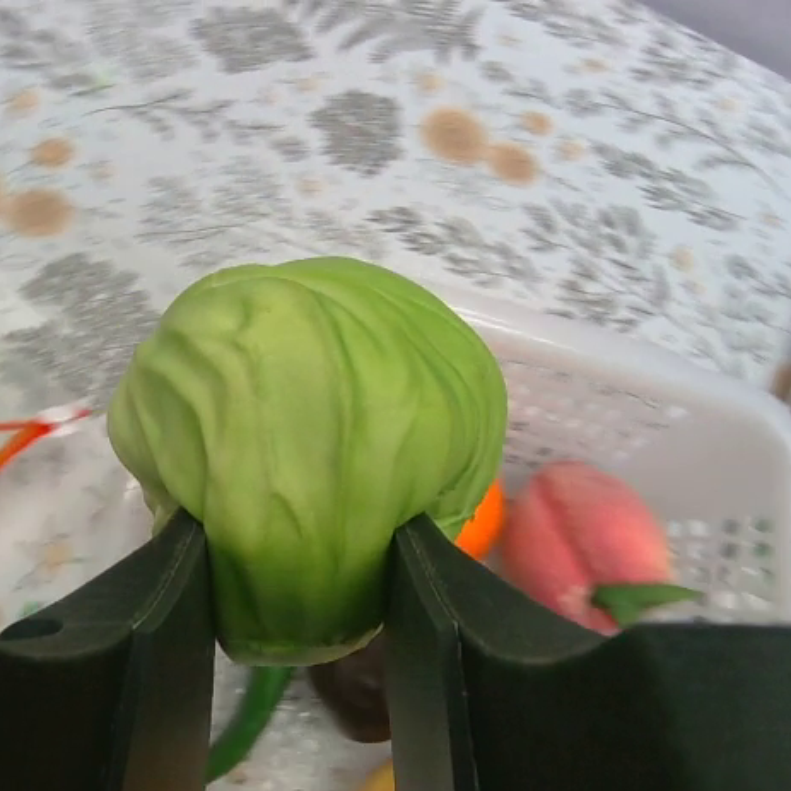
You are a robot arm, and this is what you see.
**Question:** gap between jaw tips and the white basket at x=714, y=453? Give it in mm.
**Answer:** Around 219 mm to the white basket at x=714, y=453.

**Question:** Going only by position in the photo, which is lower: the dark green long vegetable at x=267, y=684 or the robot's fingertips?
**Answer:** In the photo, the dark green long vegetable at x=267, y=684 appears lower than the robot's fingertips.

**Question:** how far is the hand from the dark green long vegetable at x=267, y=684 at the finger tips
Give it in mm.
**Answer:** Looks like 178 mm.

